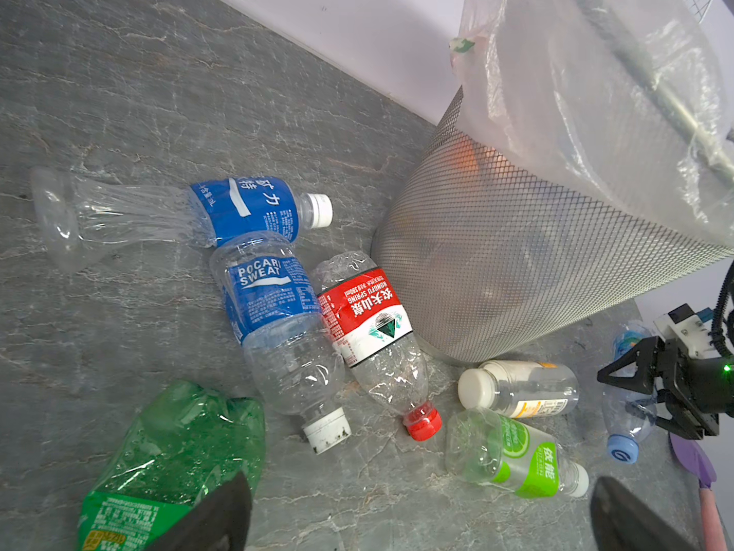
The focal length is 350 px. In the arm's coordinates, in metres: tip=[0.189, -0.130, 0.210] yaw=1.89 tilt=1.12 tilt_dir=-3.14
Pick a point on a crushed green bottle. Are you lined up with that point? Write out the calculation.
Crushed green bottle: at (194, 438)
Going straight down, the gripper lands at: (247, 527)
Error right in the picture ≈ -0.047 m
Error up in the picture ≈ 0.042 m
Picture right, in the arm's axes = (cos(yaw), sin(yaw)) = (cos(1.89), sin(1.89)) = (-0.314, 0.949)
Picture up, in the arm's axes = (-sin(yaw), cos(yaw)) = (-0.949, -0.314)
Move = error right × picture right + error up × picture up = -0.047 × (-0.314, 0.949) + 0.042 × (-0.949, -0.314) = (-0.025, -0.058) m
Goal = tip + move = (0.189, -0.130) + (-0.025, -0.058) = (0.164, -0.188) m
Length of the move = √((-0.025)² + (-0.058)²) = 0.063 m
Lined up (within 0.02 m)? 0.063 ≥ 0.02, so no
